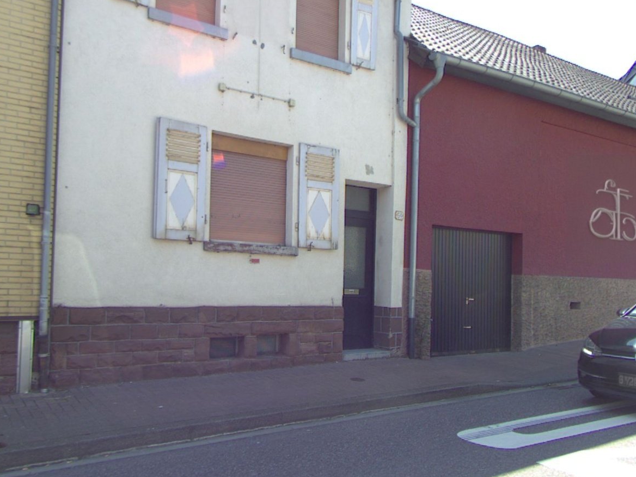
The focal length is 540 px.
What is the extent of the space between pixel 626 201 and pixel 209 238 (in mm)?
10698

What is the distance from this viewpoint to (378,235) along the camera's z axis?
8.88 metres

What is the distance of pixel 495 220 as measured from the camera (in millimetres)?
10461

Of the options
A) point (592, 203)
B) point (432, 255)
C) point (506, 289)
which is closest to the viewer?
point (432, 255)

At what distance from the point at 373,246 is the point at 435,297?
161 centimetres

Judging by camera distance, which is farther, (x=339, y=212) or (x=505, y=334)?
(x=505, y=334)

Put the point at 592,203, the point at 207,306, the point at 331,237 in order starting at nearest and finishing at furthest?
1. the point at 207,306
2. the point at 331,237
3. the point at 592,203

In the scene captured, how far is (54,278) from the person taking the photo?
561 cm

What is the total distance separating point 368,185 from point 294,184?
175 centimetres

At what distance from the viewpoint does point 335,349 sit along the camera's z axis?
7.98 metres

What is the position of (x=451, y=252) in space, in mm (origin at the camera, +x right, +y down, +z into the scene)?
(2320, 246, 9925)

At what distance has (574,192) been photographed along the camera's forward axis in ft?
39.8

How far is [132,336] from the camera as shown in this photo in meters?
6.09

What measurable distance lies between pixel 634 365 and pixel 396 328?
126 inches

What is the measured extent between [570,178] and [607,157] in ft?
5.15

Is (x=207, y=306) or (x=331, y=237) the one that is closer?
(x=207, y=306)

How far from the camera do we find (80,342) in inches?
223

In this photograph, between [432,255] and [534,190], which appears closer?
[432,255]

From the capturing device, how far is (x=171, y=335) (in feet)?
21.0

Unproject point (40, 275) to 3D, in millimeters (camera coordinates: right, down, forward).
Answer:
(-2953, 376, 5349)

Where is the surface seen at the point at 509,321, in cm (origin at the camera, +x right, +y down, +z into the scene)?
(362, 155, 1092)

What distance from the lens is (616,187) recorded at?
13589mm

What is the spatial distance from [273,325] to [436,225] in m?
3.84
